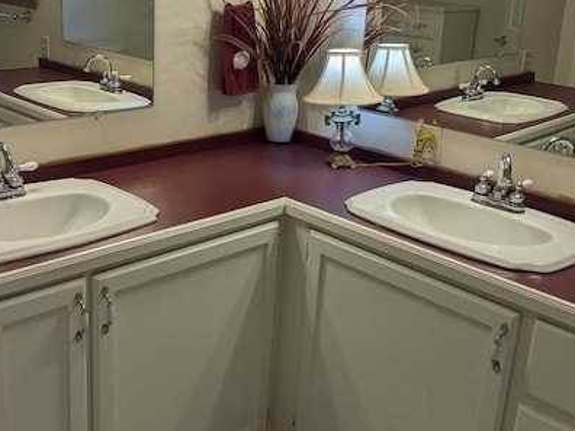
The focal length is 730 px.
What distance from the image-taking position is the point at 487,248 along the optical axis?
1.76m

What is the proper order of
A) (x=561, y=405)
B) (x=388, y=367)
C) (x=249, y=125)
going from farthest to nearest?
(x=249, y=125)
(x=388, y=367)
(x=561, y=405)

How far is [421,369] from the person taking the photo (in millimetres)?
1851

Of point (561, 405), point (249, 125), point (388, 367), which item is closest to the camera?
point (561, 405)

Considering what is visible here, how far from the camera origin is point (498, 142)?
217 cm

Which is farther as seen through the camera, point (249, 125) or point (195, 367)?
point (249, 125)

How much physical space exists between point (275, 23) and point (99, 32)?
63 centimetres

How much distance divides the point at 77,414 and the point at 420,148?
129 cm

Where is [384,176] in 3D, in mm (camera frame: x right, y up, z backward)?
(304, 125, -2334)

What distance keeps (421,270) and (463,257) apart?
0.11 meters

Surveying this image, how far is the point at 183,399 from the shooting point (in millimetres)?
1998

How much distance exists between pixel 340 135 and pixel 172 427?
1051 millimetres

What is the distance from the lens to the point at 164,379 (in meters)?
1.92

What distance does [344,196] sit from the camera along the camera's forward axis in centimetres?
213

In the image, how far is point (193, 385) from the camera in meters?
2.01

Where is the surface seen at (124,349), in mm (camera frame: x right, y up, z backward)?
(-400, -326, -1792)

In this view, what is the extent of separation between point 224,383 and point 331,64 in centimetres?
101

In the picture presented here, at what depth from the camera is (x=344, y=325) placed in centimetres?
200

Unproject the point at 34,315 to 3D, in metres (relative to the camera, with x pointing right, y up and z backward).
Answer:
(-0.55, -0.22, -1.56)

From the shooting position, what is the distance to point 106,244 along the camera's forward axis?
5.50ft

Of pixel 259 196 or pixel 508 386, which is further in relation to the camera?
pixel 259 196

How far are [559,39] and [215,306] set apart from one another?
117 centimetres

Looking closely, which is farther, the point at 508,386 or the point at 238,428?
the point at 238,428
